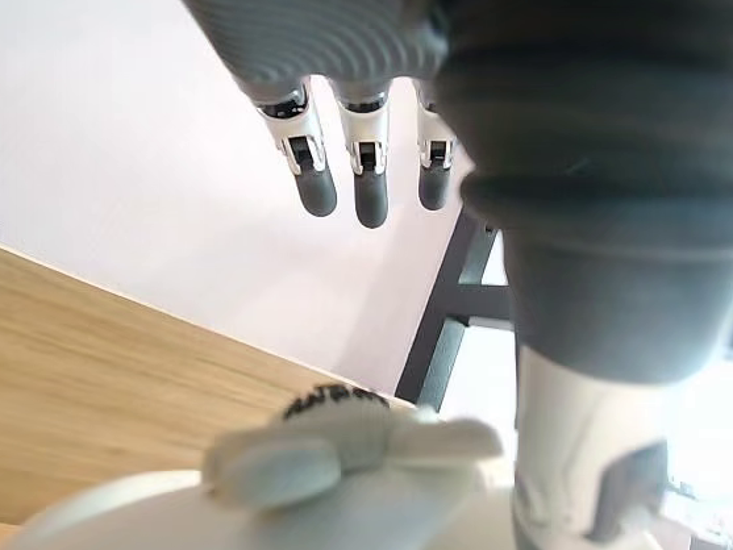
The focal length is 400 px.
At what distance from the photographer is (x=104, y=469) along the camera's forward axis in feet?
0.355

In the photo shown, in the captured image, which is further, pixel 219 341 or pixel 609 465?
pixel 219 341

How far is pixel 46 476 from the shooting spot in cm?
10.2

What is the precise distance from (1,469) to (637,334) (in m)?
0.134

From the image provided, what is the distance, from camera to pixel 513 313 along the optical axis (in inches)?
2.49

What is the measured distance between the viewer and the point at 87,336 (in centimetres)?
8.6

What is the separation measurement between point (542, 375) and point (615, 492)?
0.024m

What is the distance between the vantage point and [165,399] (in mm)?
113

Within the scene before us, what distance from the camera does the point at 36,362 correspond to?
93mm

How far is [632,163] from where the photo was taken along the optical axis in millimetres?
43

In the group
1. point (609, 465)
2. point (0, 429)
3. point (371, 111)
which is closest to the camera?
point (609, 465)

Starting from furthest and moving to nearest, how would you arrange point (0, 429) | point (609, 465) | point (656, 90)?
1. point (0, 429)
2. point (609, 465)
3. point (656, 90)

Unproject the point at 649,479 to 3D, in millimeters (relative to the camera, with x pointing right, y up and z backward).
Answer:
(45, -33, -61)

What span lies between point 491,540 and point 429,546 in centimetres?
1.6

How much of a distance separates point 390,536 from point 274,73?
0.087 m

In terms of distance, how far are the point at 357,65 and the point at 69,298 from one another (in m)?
0.069

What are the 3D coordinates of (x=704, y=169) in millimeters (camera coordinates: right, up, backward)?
(37, 12, -41)

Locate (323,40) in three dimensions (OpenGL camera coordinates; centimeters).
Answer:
(-0.7, 4.0, -6.9)

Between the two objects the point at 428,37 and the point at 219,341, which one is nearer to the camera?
the point at 428,37

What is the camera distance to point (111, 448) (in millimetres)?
108

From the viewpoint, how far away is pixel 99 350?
9.4 cm

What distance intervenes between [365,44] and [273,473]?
0.071m

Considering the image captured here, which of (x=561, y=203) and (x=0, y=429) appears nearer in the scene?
(x=561, y=203)
